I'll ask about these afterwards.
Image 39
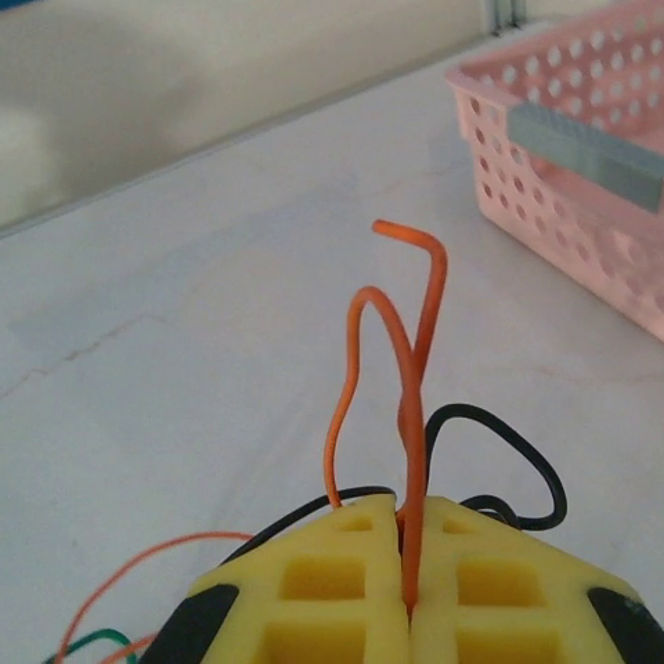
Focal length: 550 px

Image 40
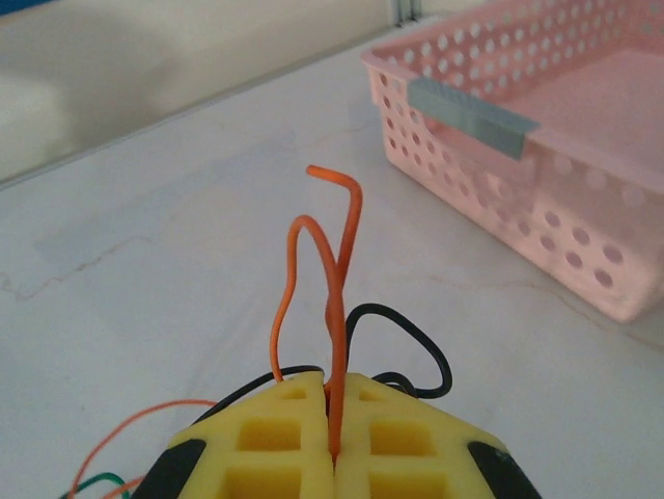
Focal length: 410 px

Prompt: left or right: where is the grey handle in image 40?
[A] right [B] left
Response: A

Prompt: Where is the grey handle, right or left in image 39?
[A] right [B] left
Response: A

